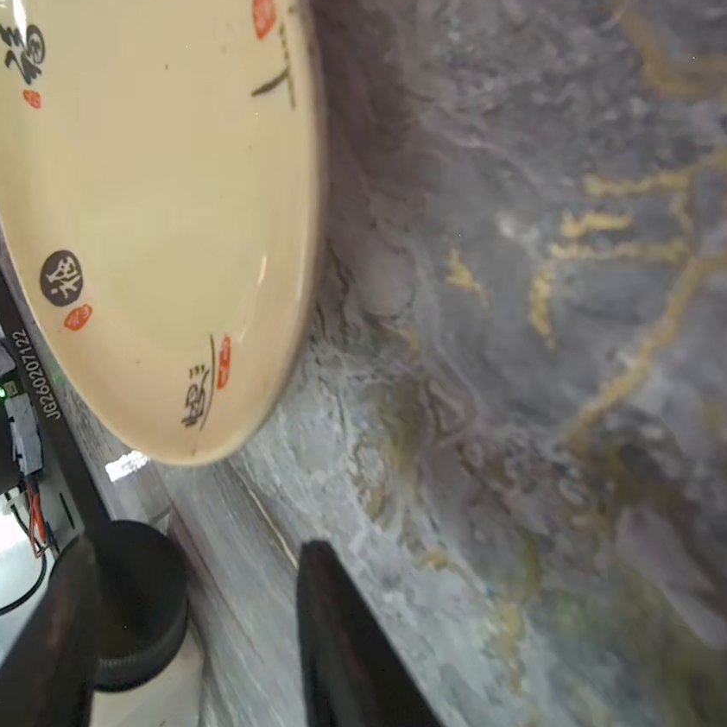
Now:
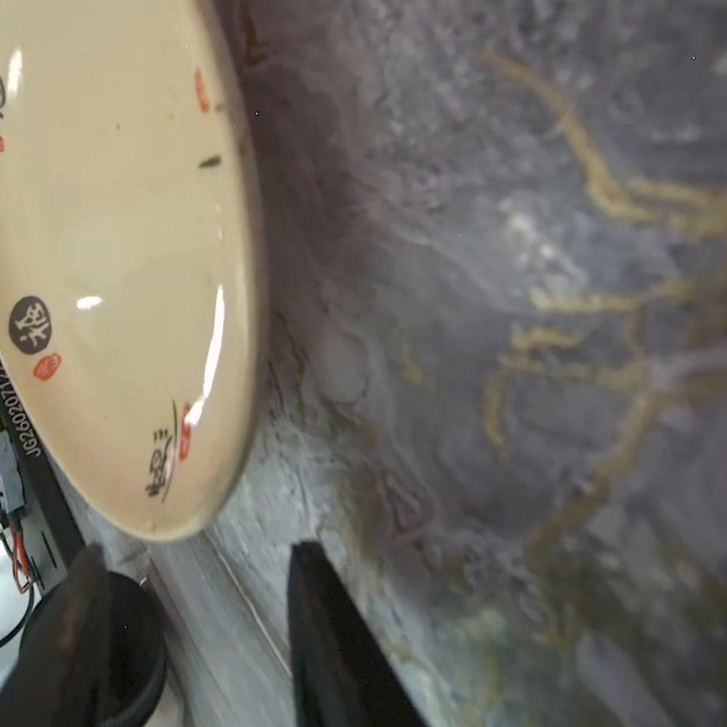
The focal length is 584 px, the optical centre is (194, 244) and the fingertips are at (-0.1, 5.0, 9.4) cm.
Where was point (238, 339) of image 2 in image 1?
[288, 260]
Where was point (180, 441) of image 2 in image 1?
[218, 372]
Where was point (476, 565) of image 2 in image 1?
[517, 458]
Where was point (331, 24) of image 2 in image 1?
out of view
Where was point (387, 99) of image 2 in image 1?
[445, 10]
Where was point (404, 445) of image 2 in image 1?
[449, 350]
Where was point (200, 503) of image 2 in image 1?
[242, 422]
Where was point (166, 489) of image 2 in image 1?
[204, 418]
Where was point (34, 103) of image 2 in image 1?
[75, 55]
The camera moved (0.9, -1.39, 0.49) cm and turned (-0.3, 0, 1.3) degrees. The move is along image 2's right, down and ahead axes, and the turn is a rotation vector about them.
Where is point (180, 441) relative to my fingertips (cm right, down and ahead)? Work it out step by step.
Same point in image 1: (218, 372)
Lens distortion: small
Corrected for the turn = (218, 372) rotated by (0.3, 0, -1.3) degrees = (221, 368)
Disparity in y = 368 - 441 = -73 px
Pixels from centre = 368 - 244 = 124 px
Depth = (focal length * move down - pixels from centre * move ahead) / disparity = (584 * (-1.39) - 124 * 0.49) / (-73) = (-811.76 - 60.76) / (-73) = -872.52 / (-73) = 12.0 cm
Right of the camera ≈ -0.3 cm
Down from the camera ≈ 3.8 cm
Offset = (right, down, depth) - fingertips = (-0.3, 3.8, 12.0) - (-0.1, 5.0, 9.4) = (-0.2, -1.2, 2.6) cm
Between the fingers? no
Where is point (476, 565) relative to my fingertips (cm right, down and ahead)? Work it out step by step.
Same point in image 1: (517, 458)
Lens distortion: small
Corrected for the turn = (517, 458) rotated by (0.3, 0, -1.3) degrees = (521, 447)
Disparity in y = 447 - 565 = -118 px
Pixels from centre = 447 - 244 = 203 px
Depth = (focal length * move down - pixels from centre * move ahead) / disparity = (584 * (-1.39) - 203 * 0.49) / (-118) = (-811.76 - 99.47) / (-118) = -911.23 / (-118) = 7.7 cm
Right of the camera ≈ 3.7 cm
Down from the camera ≈ 4.0 cm
Offset = (right, down, depth) - fingertips = (3.7, 4.0, 7.7) - (-0.1, 5.0, 9.4) = (3.8, -1.0, -1.7) cm
Between the fingers? maybe
